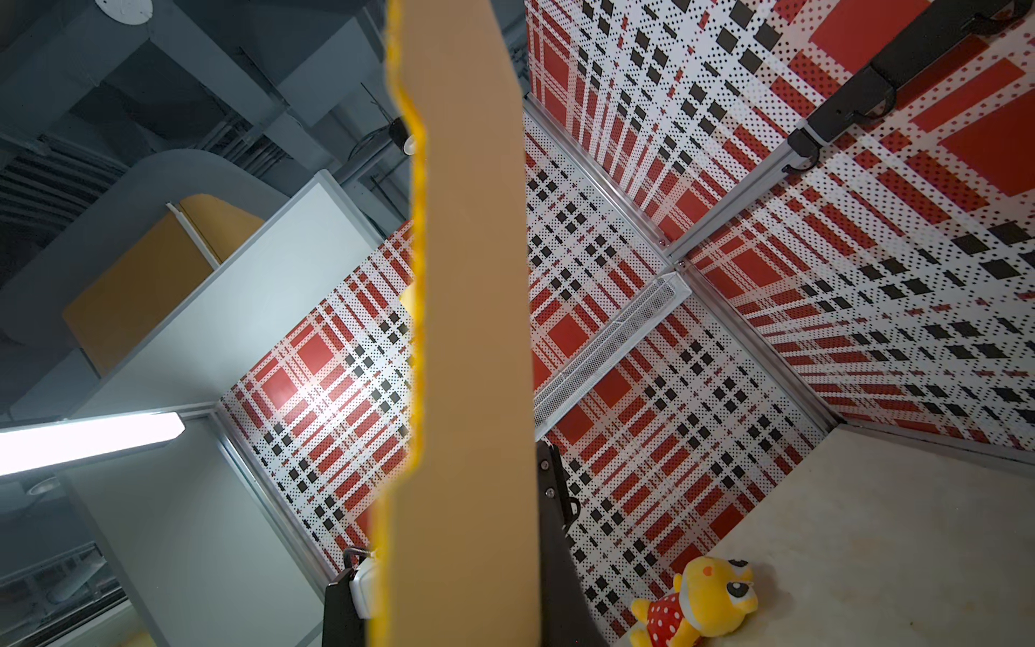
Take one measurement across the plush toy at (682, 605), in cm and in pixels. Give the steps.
True size ≈ 19.4 cm
Opposite edges: (640, 621), (752, 581)
Apparent size = √((752 - 640)² + (621 - 581)²) = 119 px
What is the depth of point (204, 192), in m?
1.634
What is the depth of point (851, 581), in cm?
47.6
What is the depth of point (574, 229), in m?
0.863
